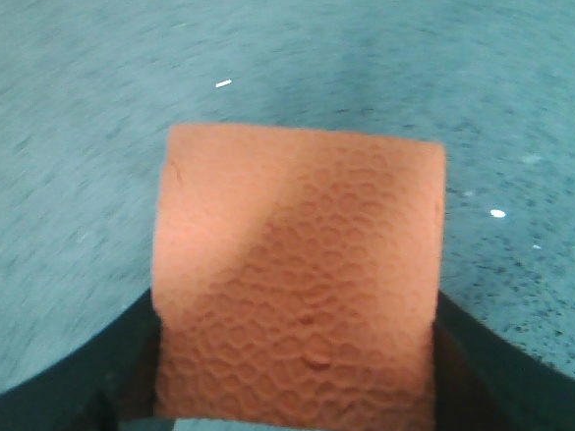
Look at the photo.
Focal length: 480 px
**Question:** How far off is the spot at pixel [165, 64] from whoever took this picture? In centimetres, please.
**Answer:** approx. 23.8 centimeters

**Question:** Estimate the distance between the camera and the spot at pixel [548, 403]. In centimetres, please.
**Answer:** approx. 6.8 centimeters

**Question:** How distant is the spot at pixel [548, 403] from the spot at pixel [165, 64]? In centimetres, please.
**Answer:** approx. 22.0 centimeters

